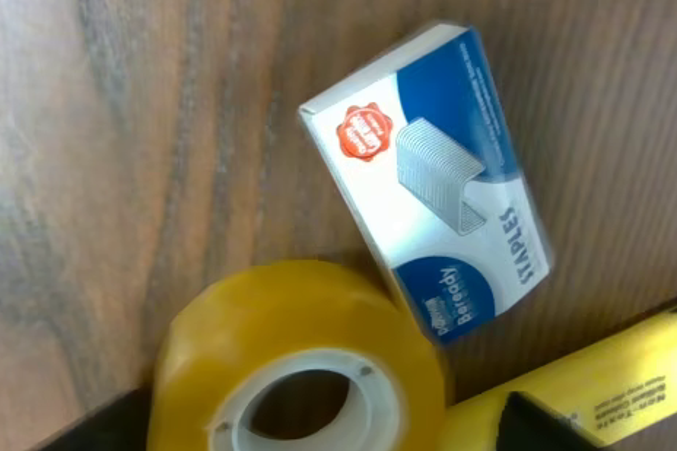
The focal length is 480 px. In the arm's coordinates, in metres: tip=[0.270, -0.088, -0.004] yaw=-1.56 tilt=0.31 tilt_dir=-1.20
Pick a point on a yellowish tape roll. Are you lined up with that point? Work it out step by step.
Yellowish tape roll: pixel (293, 318)
Going straight down, the gripper lands at: (304, 387)
Offset right in the image ≈ -0.007 m
Offset up in the image ≈ 0.026 m
Image right, in the arm's axes = (cos(yaw), sin(yaw)) = (cos(-1.56), sin(-1.56)) = (0.011, -1.000)
Image up, in the arm's axes = (-sin(yaw), cos(yaw)) = (1.000, 0.011)
Move = offset right × image right + offset up × image up = -0.007 × (0.011, -1.000) + 0.026 × (1.000, 0.011) = (0.026, 0.007) m
Goal = tip + move = (0.270, -0.088) + (0.026, 0.007) = (0.296, -0.081) m
Distance to move = √(0.026² + 0.007²) = 0.027 m
Lined up (within 0.02 m)? 0.027 ≥ 0.02, so no
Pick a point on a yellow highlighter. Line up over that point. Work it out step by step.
Yellow highlighter: pixel (617, 386)
Going straight down, the gripper lands at: (304, 387)
Offset right in the image ≈ 0.072 m
Offset up in the image ≈ -0.004 m
Image right, in the arm's axes = (cos(yaw), sin(yaw)) = (cos(-1.56), sin(-1.56)) = (0.011, -1.000)
Image up, in the arm's axes = (-sin(yaw), cos(yaw)) = (1.000, 0.011)
Move = offset right × image right + offset up × image up = 0.072 × (0.011, -1.000) + (-0.004) × (1.000, 0.011) = (-0.003, -0.072) m
Goal = tip + move = (0.270, -0.088) + (-0.003, -0.072) = (0.267, -0.160) m
Distance to move = √((-0.003)² + (-0.072)²) = 0.072 m
Lined up before moving (within 0.02 m)? 0.072 ≥ 0.02, so no
